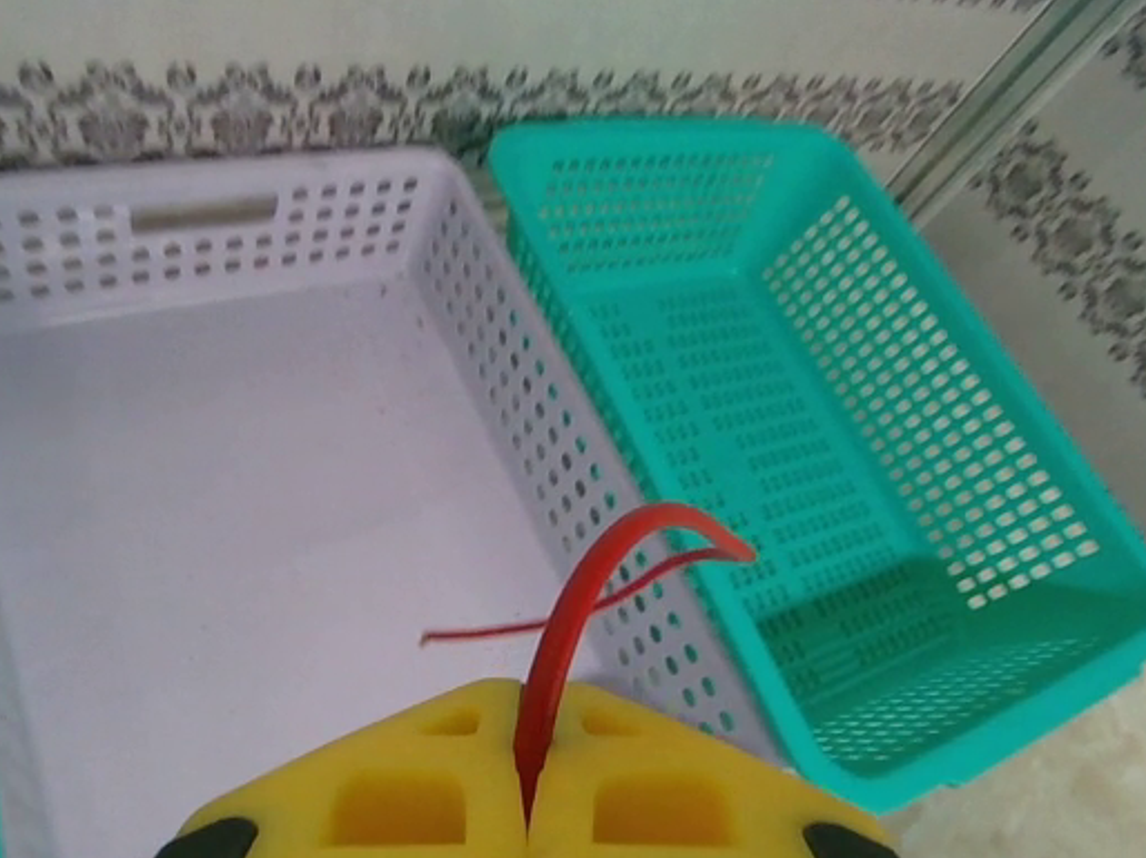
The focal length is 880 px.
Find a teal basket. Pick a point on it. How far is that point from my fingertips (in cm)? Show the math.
Where the fingertips would meet: at (529, 728), depth ~ 9.4 cm
Teal basket: at (792, 377), depth ~ 57.1 cm
Forward = object depth - fingertip depth = 57.1 - 9.4 = 47.7 cm
Right of the fingertips ~ 17.5 cm
Down from the fingertips ~ -5.4 cm
Total distance = sqrt(forward**2 + right**2 + down**2) = sqrt(47.7**2 + 17.5**2 + (-5.4)**2) = 51.1 cm
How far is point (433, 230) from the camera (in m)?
0.474
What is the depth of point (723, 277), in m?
0.603
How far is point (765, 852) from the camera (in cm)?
6.1
